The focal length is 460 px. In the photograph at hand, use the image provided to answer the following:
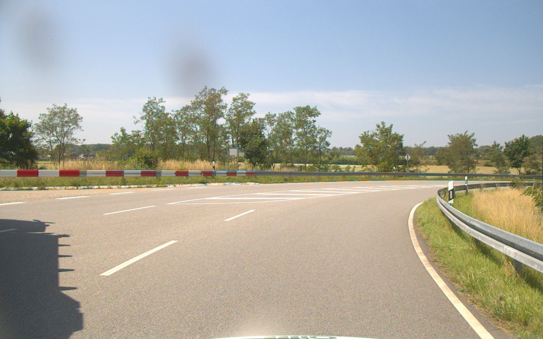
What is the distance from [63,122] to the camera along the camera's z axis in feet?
113

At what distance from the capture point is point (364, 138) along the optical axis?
5836 centimetres

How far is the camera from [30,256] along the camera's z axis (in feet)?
23.1

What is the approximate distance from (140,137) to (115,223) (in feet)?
93.0

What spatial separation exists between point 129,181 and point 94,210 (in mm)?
11232

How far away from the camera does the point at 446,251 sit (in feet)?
27.3

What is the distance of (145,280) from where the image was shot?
5903 mm

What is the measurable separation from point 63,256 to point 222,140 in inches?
1477

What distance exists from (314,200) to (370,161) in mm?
37814

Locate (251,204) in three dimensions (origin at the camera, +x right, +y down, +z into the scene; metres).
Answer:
(-0.91, 1.37, 17.21)

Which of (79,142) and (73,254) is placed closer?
(73,254)

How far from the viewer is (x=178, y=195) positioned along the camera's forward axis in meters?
19.4

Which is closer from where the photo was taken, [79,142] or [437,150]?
[79,142]

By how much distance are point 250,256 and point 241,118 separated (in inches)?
1240

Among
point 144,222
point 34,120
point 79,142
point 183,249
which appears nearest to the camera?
point 183,249

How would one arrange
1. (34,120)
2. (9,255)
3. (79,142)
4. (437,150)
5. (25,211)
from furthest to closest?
(437,150) → (79,142) → (34,120) → (25,211) → (9,255)

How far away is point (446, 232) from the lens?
1013cm

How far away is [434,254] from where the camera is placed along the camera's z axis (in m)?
8.55

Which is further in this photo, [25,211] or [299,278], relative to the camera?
[25,211]

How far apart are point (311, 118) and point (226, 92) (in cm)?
1116

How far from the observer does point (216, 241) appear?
29.9ft

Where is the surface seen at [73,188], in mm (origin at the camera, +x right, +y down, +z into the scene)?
(-9940, 1002, 22466)

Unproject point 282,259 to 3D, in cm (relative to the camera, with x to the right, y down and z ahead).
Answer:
(11, 146, 756)
